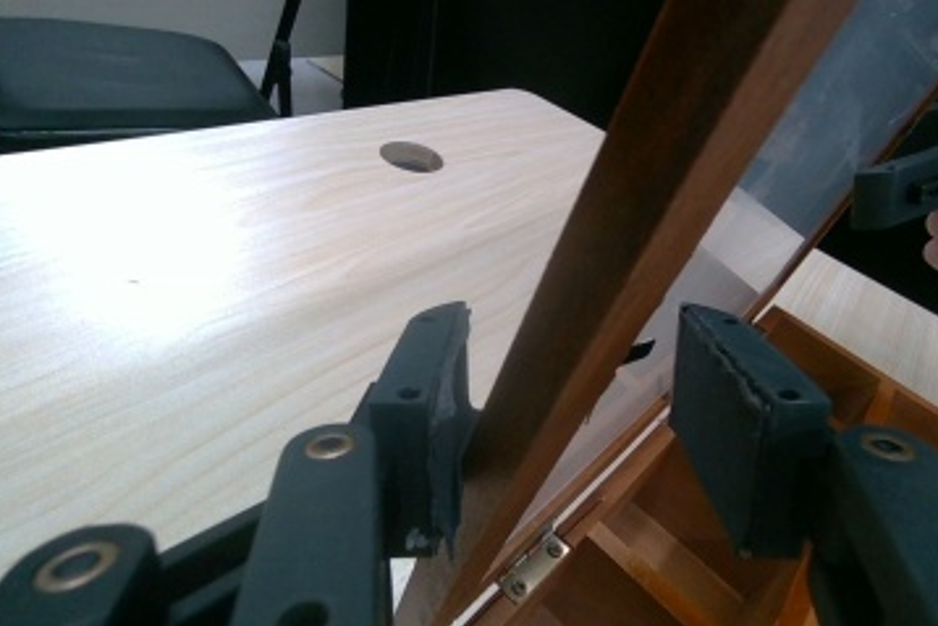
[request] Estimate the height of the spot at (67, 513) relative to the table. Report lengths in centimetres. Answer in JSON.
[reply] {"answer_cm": 0.0}
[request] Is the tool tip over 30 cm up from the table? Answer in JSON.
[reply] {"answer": false}
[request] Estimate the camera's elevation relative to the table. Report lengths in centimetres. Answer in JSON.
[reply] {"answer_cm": 20.0}
